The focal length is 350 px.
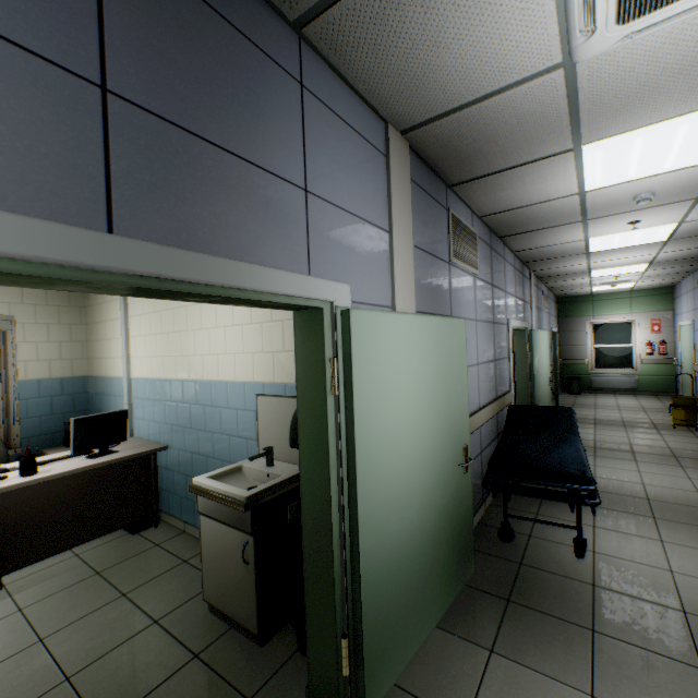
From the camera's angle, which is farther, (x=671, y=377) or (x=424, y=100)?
(x=671, y=377)

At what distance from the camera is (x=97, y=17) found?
0.94 meters

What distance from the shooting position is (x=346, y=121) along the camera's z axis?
1.90 m

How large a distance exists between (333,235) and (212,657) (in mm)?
2609

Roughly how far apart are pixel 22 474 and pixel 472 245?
474cm

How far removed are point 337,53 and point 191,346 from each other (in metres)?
2.77

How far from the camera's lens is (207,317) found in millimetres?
3352

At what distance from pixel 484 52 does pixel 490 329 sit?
10.2ft

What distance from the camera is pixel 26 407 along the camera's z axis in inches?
179

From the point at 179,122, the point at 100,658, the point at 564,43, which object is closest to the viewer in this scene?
the point at 179,122

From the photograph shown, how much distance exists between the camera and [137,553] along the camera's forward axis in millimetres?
3293

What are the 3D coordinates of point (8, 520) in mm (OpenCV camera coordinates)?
(-2773, 1398, 2840)

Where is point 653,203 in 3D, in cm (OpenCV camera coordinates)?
(330, -158, 378)

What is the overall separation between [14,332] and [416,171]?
17.2 ft

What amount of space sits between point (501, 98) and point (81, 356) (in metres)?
5.85

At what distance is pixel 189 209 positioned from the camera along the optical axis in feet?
3.75

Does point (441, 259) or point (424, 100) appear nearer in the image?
point (424, 100)

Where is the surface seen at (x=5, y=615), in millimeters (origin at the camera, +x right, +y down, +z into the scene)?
(-2515, 1955, 2559)

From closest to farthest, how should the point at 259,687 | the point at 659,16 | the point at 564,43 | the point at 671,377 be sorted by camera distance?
1. the point at 659,16
2. the point at 564,43
3. the point at 259,687
4. the point at 671,377

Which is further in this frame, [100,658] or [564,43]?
[100,658]

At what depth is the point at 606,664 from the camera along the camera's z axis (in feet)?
6.53

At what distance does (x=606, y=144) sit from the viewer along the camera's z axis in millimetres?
2586

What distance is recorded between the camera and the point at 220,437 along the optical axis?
328cm
